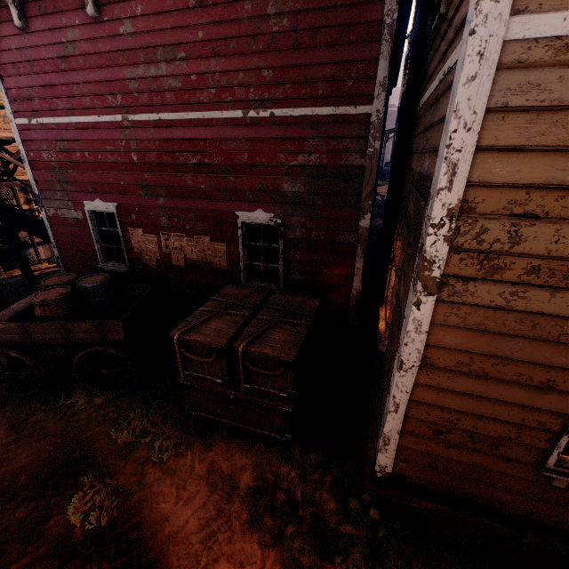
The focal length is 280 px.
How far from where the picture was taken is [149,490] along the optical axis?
4.07m

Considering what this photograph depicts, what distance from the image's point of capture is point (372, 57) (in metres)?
4.07

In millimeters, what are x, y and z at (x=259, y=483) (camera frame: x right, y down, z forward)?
(-342, 2679, 3836)

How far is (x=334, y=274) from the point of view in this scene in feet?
18.2

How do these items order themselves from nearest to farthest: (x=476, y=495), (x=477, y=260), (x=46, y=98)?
(x=477, y=260), (x=476, y=495), (x=46, y=98)

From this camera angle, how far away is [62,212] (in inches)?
279

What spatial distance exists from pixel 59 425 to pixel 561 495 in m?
6.99

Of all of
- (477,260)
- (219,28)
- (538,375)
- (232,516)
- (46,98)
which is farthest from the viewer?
(46,98)

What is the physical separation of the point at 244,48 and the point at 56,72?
4091mm

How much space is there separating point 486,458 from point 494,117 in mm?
2922

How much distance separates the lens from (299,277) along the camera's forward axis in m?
5.81

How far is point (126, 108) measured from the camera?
551 centimetres

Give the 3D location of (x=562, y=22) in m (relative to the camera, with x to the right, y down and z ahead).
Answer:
(1.46, -1.37, 1.49)

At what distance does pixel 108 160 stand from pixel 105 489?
6.05 metres

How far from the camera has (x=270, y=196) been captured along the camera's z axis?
533 centimetres

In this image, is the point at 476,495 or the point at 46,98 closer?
the point at 476,495

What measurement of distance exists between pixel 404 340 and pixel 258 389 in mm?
2772

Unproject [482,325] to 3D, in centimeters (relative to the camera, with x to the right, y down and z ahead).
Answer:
(155, 32, 223)

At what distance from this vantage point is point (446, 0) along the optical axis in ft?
8.91

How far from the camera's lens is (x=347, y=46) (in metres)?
4.12

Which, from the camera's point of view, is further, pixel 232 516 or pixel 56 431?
pixel 56 431

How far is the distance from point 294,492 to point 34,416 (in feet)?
16.1

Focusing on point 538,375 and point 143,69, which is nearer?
point 538,375
